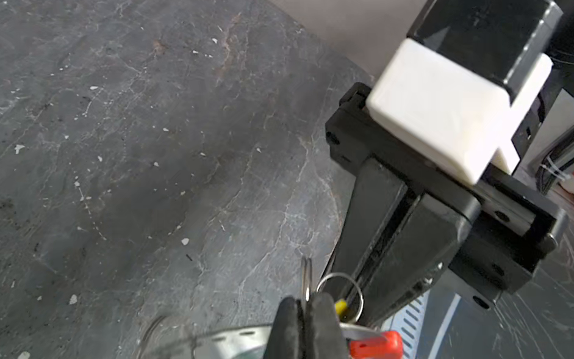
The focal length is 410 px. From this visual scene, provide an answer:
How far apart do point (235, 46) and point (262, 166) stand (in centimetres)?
22.3

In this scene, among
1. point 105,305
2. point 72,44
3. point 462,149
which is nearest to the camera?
point 462,149

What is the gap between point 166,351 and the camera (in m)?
0.43

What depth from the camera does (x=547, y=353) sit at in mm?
584

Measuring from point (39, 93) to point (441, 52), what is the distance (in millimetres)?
530

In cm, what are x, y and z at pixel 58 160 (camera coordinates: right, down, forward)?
(-25.1, -2.4, 47.2)

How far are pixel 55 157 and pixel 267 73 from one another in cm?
32.6

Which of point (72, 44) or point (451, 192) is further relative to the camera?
point (72, 44)

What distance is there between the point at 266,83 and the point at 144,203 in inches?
10.66

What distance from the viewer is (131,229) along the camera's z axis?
466 millimetres

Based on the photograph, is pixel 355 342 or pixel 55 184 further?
pixel 55 184

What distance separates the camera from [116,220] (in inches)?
18.29

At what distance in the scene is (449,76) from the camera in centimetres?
9.7

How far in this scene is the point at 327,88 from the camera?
700 mm

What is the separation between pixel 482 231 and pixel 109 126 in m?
0.46

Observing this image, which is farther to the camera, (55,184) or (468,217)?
(55,184)

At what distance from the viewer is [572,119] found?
69.9cm

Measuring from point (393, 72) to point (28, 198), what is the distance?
0.45 metres

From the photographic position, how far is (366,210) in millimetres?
168

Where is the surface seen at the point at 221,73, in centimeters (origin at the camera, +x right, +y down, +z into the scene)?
(-10.1, -15.7, 62.7)

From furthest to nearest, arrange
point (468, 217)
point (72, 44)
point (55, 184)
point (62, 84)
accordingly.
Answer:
1. point (72, 44)
2. point (62, 84)
3. point (55, 184)
4. point (468, 217)

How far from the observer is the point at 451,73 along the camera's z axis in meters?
0.10

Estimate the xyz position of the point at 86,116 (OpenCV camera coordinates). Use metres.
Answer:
(-0.244, -0.075, 0.508)
